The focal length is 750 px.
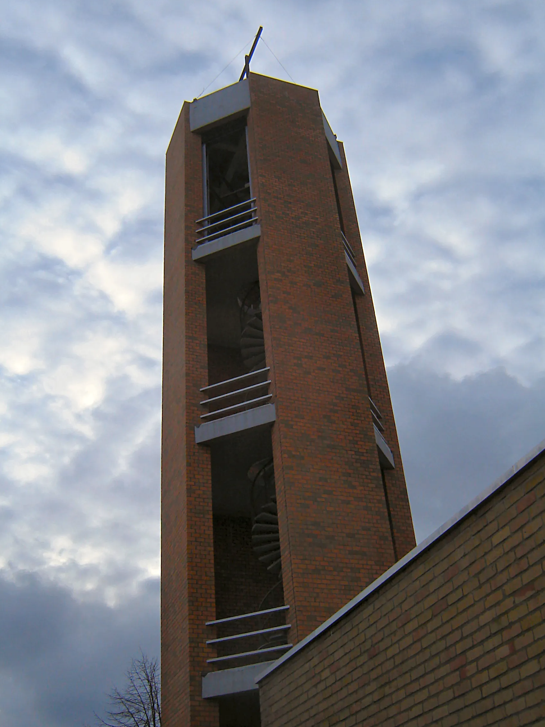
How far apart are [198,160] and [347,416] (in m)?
6.87

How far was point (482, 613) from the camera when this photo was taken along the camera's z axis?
462 centimetres

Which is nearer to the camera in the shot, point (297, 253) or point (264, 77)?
point (297, 253)

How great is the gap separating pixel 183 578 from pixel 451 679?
6533 mm

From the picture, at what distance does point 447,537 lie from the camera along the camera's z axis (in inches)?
200

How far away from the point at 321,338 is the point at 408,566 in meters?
7.44

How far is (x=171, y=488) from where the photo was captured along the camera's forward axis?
1211 cm

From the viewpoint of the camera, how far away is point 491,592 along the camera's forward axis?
4.58 m

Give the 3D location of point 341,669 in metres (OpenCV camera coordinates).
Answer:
(0.57, 2.51, 6.17)

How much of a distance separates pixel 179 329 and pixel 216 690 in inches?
245

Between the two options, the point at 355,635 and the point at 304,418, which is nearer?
the point at 355,635

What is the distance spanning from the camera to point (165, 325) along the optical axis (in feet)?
47.5

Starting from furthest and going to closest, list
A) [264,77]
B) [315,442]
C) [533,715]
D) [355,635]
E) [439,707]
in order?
[264,77], [315,442], [355,635], [439,707], [533,715]

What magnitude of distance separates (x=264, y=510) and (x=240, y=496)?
45.8 inches

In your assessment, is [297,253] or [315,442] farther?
[297,253]

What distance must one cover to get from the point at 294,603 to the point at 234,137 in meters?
10.2

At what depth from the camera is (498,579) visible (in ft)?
14.9

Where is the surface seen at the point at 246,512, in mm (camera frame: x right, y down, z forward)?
(-494, 2869, 14461)

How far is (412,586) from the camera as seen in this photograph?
5.36m

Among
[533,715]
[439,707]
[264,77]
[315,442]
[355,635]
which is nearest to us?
[533,715]

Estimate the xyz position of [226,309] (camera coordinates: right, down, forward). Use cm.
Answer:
(-94, -110, 1538)

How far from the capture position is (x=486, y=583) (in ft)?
15.2

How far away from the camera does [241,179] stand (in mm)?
17183
